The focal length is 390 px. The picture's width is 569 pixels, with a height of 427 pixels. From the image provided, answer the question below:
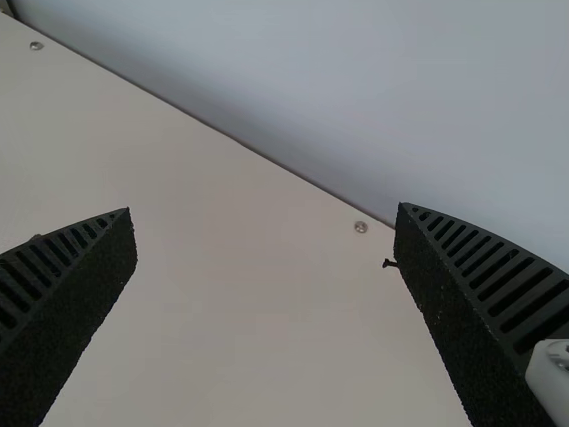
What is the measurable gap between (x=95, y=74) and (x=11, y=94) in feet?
0.304

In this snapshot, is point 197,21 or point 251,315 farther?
point 197,21

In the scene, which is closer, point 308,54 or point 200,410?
point 200,410

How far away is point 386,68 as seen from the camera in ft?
1.150

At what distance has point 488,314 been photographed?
0.240ft

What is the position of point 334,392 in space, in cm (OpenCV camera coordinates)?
(4.2, 15.1, 32.6)

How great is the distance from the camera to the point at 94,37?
52.4 cm

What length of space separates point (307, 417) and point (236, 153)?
0.920 ft

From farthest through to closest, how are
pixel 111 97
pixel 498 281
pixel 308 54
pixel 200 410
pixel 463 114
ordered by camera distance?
pixel 111 97
pixel 308 54
pixel 463 114
pixel 200 410
pixel 498 281

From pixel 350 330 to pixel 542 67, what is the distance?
10.31 inches

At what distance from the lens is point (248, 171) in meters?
0.439

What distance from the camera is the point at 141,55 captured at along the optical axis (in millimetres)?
502

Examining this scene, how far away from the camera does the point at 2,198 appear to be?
374 millimetres

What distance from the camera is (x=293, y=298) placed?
0.366 meters

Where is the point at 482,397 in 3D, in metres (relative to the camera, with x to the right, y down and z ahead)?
(0.038, 0.035, 0.073)

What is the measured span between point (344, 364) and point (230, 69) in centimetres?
33.2

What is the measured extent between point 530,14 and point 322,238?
0.823ft

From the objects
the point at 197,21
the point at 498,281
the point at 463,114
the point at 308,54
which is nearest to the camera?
the point at 498,281

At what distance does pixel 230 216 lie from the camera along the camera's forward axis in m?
0.404

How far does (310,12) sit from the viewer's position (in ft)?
1.143

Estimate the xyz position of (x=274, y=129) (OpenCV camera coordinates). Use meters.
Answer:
(-0.012, -0.101, 0.476)

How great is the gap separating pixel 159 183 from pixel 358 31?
0.242 metres

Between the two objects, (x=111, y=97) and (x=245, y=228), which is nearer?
(x=245, y=228)
